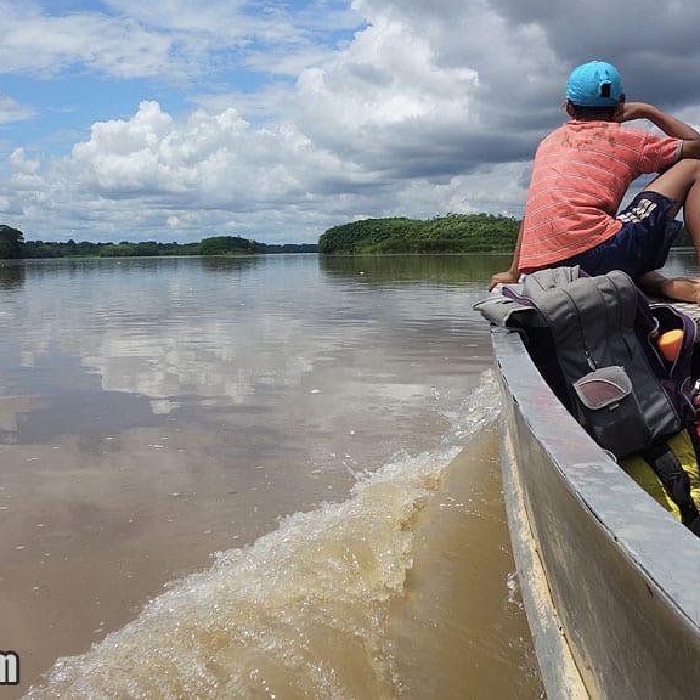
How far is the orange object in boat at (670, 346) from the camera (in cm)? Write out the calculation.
Opposite edges: (670, 330), (670, 362)
Physical size ≈ 12.5 cm
Size in pixels = 362 - 330 = 32 px
Focal length ≈ 680 px
Depth = focal length · physical size / size in pixels = 680 · 12.5 / 32 = 265.6 cm
